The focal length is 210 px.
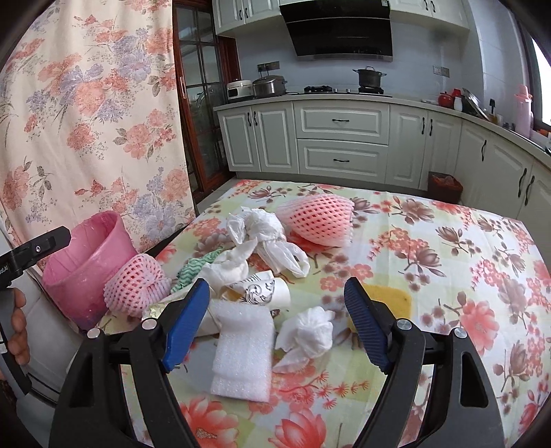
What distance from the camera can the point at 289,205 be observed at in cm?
32.3

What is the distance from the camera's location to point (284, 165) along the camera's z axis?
184.3 centimetres

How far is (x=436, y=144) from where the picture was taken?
1.15 m

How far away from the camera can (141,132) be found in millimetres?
519

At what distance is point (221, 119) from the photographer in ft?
5.86

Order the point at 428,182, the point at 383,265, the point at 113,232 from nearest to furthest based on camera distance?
1. the point at 383,265
2. the point at 113,232
3. the point at 428,182

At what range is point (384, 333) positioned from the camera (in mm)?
68

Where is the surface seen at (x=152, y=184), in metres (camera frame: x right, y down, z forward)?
(-0.415, -0.144, 0.610)

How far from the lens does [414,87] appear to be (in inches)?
51.77

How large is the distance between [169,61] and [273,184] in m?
0.59

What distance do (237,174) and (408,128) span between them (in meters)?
1.69

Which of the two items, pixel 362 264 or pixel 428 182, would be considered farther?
pixel 428 182

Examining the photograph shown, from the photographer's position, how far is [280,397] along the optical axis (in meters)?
0.16

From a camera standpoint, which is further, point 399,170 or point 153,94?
point 399,170

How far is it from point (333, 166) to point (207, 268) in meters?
1.61

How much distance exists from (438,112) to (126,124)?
1.76 meters

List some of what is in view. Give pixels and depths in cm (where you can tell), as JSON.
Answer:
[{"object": "flattened paper cup", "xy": [265, 293], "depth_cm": 20.0}, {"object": "floral-clothed table", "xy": [447, 275], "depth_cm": 22.9}, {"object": "pink lined bin", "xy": [82, 261]}, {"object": "small dark basket", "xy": [444, 186], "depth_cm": 108.9}, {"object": "yellow sponge", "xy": [389, 296], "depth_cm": 19.7}, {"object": "white foam sheet", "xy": [240, 351], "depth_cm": 16.9}]

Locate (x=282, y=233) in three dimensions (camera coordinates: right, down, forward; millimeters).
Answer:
(8, 8, 305)
